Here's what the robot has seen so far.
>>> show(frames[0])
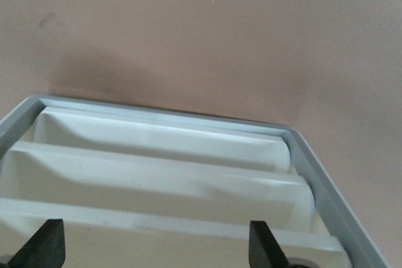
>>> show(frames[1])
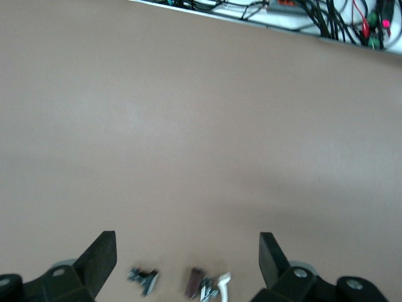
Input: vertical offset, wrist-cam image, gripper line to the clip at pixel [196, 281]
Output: down by 260 mm
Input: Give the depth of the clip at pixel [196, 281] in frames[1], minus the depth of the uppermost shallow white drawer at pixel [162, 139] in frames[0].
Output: 227 mm
